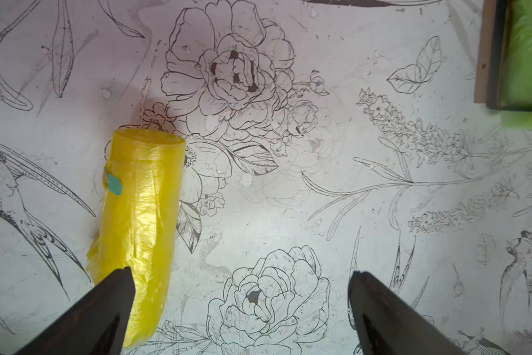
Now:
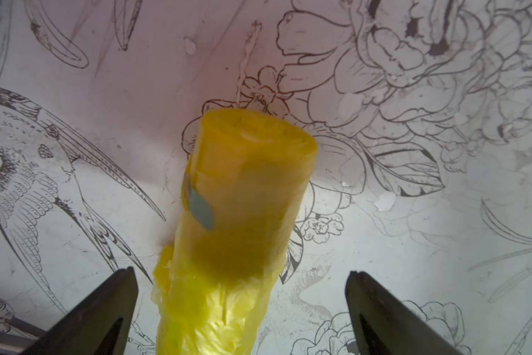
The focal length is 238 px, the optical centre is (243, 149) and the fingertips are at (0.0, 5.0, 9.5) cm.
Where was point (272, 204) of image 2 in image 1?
[158, 175]
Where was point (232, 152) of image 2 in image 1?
[129, 146]
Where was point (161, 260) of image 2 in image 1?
[92, 245]
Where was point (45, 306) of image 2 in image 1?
out of view
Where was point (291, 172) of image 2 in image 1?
[168, 154]
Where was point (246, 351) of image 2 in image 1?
[158, 287]
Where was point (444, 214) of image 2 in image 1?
[283, 183]
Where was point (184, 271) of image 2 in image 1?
[106, 230]
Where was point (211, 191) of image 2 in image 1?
[119, 171]
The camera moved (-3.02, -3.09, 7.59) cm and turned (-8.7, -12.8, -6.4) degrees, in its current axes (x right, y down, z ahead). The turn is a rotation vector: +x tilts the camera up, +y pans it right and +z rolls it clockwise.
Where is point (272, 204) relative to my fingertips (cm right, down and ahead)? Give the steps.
Same point in image 1: (158, 175)
Lens distortion: small
Without the rotation = (158, 175) rotated by (8.7, 12.8, 6.4) degrees = (214, 132)
Parallax in y = 132 − 204 = -72 px
Pixels from centre = 132 − 149 = -17 px
Depth = (focal length × move down − pixels from centre × move ahead) ÷ parallax = (238 × (-3.09) − (-17) × 7.59) ÷ (-72) = (-735.42 − (-129.03)) ÷ (-72) = -606.39 ÷ (-72) = 8.4 cm
Right of the camera = (x − centre x) × depth ÷ focal length = (272 − 243) × 8.4 ÷ 238 = 1.0 cm
Down from the camera = (y − centre y) × depth ÷ focal length = (204 − 149) × 8.4 ÷ 238 = 1.9 cm
From the fingertips = (right, down, depth) − fingertips = (1.0, 1.9, 8.4) − (0.0, 5.0, 9.5) = (1.0, -3.1, -1.1) cm
Would closing now pinch that exact spot? no
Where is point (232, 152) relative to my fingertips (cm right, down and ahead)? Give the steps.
Same point in image 1: (129, 146)
Lens distortion: small
Without the rotation = (129, 146) rotated by (8.7, 12.8, 6.4) degrees = (191, 102)
Parallax in y = 102 − 152 = -50 px
Pixels from centre = 102 − 149 = -47 px
Depth = (focal length × move down − pixels from centre × move ahead) ÷ parallax = (238 × (-3.09) − (-47) × 7.59) ÷ (-50) = (-735.42 − (-356.73)) ÷ (-50) = -378.69 ÷ (-50) = 7.6 cm
Right of the camera = (x − centre x) × depth ÷ focal length = (232 − 243) × 7.6 ÷ 238 = -0.4 cm
Down from the camera = (y − centre y) × depth ÷ focal length = (152 − 149) × 7.6 ÷ 238 = 0.1 cm
From the fingertips = (right, down, depth) − fingertips = (-0.4, 0.1, 7.6) − (0.0, 5.0, 9.5) = (-0.4, -4.9, -1.9) cm
Would closing now pinch that exact spot? no
